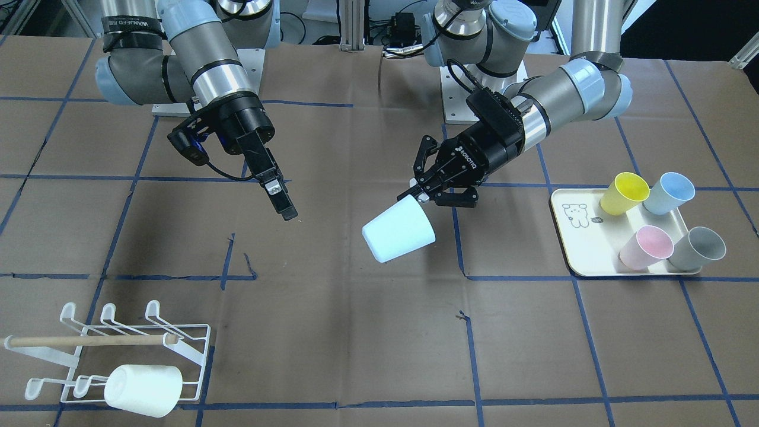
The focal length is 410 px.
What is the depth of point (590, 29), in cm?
66.5
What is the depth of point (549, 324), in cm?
82.5
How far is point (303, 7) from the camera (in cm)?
233.3
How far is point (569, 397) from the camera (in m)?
0.76
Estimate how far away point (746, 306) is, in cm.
86.2
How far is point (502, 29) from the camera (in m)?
0.93
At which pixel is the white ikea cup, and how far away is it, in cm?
(153, 391), 60.8 cm
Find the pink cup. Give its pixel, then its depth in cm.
(650, 244), 88.1 cm
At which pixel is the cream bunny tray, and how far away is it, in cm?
(593, 240), 91.9 cm
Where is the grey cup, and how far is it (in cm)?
(702, 245), 88.1 cm
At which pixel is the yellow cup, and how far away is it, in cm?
(627, 189), 94.4 cm
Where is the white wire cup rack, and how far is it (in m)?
(89, 356), 0.749 m
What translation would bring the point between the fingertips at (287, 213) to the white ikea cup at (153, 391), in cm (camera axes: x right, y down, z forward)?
-20.5, 26.1, 3.3
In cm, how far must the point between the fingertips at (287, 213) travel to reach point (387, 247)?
14.7
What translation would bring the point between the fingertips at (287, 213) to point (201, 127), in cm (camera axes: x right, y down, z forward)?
-11.8, -11.8, -0.6
